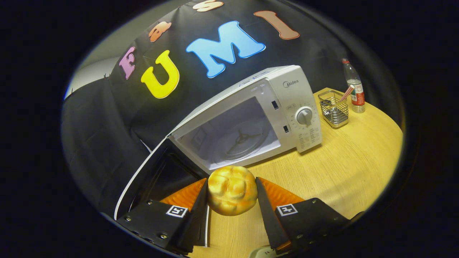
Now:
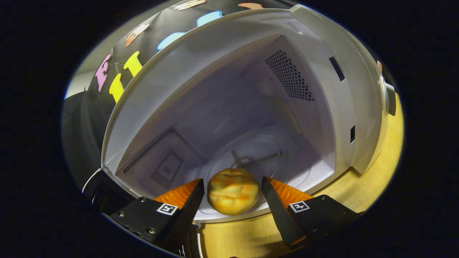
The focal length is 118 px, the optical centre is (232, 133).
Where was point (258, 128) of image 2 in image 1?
[255, 119]
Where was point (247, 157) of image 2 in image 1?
[246, 134]
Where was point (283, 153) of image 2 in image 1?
[262, 133]
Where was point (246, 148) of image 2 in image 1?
[247, 129]
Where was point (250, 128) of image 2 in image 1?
[251, 118]
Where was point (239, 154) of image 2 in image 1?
[242, 132]
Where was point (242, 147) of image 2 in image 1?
[245, 128]
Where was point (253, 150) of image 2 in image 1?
[250, 130]
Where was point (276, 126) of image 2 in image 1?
[264, 119]
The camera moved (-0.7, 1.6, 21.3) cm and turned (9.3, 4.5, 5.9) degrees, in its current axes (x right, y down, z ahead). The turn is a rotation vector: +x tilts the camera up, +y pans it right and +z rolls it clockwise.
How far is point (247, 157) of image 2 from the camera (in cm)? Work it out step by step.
In image 1: (246, 134)
Lens distortion: small
Without the rotation = (246, 134) rotated by (-9.3, -4.5, -5.9) degrees = (238, 152)
Shift in x = 238 - 247 = -9 px, too small to triangulate
Estimated depth ≈ 21.1 cm
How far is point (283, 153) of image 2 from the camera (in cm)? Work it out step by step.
In image 1: (262, 133)
Lens distortion: small
Without the rotation = (262, 133) rotated by (-9.3, -4.5, -5.9) degrees = (253, 150)
Shift in x = 253 - 283 = -30 px
Pixels from centre = 253 - 232 = 21 px
Depth = (focal length * move right - pixels from centre * move ahead) / shift = (118 * (-0.7) - 21 * 21.3) / (-30) = (-82.6 - 447.3) / (-30) = -529.9 / (-30) = 17.7 cm
